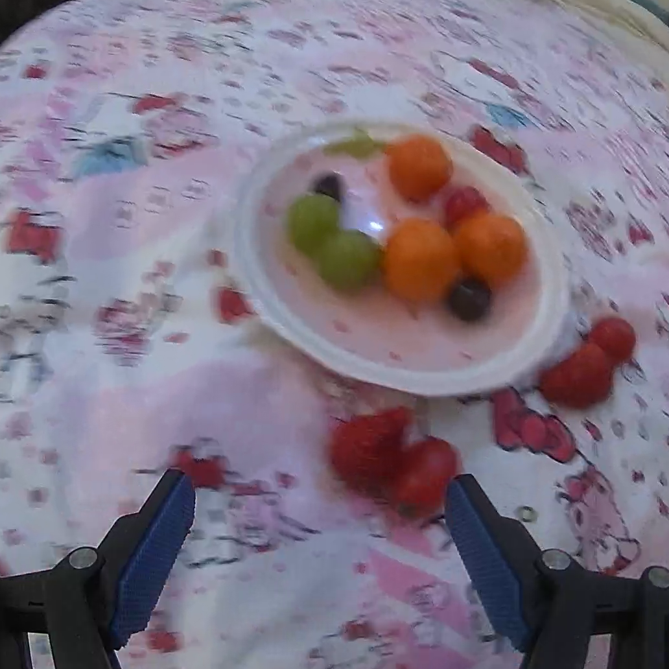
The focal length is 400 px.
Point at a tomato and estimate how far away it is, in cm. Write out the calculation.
Location: (424, 473)
Opposite edges: (407, 515), (441, 439)
Span in pixels = √((441 − 407)² + (515 − 439)²) = 83 px
Actual span ≈ 3.5 cm
Depth = focal length × actual span / span in pixels = 400 × 3.5 / 83 = 16.9 cm
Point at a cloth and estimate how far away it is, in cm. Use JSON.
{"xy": [57, 347], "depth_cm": 17.7}
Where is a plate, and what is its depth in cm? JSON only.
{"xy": [489, 351], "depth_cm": 19.2}
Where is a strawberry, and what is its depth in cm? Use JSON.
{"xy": [368, 450], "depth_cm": 15.3}
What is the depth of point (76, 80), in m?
0.241
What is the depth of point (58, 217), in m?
0.186
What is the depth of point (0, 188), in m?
0.181
